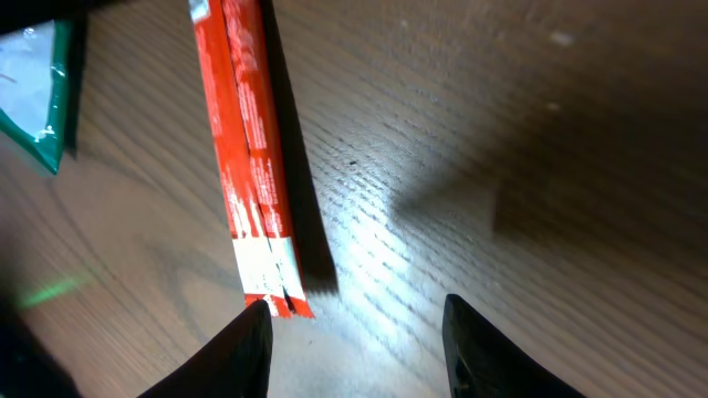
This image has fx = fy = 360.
(1) What's the forward offset of the green package from the fingertips along the tool axis, in cm?
Solution: about 10.6cm
(2) Test item: indicate whether the green package is located left or right of the gripper.
Solution: left
